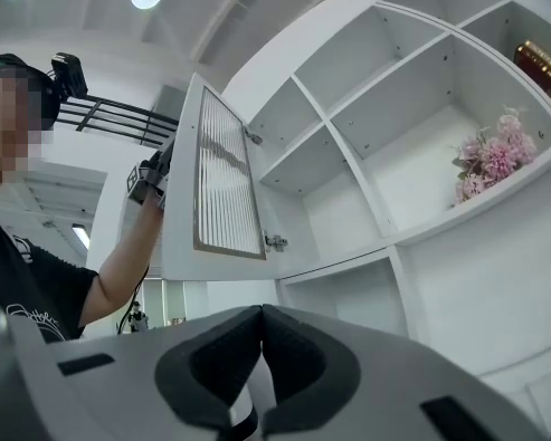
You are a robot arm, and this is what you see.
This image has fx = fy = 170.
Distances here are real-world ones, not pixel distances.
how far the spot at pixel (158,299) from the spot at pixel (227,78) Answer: Estimated: 6974 mm.
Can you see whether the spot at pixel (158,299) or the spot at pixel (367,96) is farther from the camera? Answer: I'd go with the spot at pixel (158,299).
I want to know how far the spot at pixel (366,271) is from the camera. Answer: Somewhere near 474 mm.
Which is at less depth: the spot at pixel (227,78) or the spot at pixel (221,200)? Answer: Should be the spot at pixel (221,200).
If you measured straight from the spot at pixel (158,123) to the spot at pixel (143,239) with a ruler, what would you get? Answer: It's about 2640 mm.
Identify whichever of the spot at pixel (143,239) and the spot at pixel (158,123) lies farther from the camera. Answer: It's the spot at pixel (158,123).
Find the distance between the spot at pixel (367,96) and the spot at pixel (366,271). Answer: About 470 mm, straight-line.
